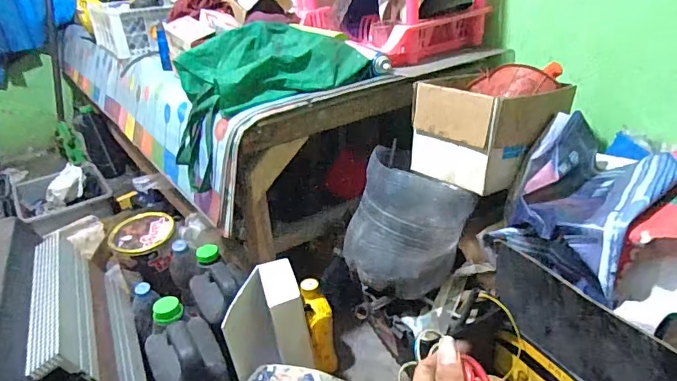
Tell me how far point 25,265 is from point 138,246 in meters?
0.223

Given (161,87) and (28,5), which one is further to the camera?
(28,5)

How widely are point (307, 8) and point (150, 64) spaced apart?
46.6 centimetres

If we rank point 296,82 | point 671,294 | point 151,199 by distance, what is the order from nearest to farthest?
point 671,294
point 296,82
point 151,199

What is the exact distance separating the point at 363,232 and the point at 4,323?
2.151 feet

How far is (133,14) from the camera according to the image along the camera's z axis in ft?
4.755

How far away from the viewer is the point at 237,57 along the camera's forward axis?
3.375ft

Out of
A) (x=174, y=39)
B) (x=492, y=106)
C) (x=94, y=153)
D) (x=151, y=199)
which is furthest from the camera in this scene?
(x=94, y=153)

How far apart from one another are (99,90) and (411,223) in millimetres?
1321

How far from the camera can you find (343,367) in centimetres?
113.4

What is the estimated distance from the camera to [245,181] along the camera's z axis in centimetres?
93.9

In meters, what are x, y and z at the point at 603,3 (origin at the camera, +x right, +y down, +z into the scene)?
(0.521, -0.369, 0.948)

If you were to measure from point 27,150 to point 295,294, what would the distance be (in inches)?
81.55

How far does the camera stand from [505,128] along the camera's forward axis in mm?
871

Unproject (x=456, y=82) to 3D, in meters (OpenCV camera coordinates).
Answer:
(0.260, -0.237, 1.055)

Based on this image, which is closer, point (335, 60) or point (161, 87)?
point (335, 60)

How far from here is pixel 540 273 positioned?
841mm

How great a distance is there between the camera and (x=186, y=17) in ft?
3.962

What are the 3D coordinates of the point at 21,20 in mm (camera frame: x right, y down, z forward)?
(-1400, -749, 2126)

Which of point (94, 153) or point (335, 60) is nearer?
point (335, 60)

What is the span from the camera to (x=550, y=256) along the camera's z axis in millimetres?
842

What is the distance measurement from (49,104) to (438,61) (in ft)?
6.634

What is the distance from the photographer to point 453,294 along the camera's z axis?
1015 millimetres
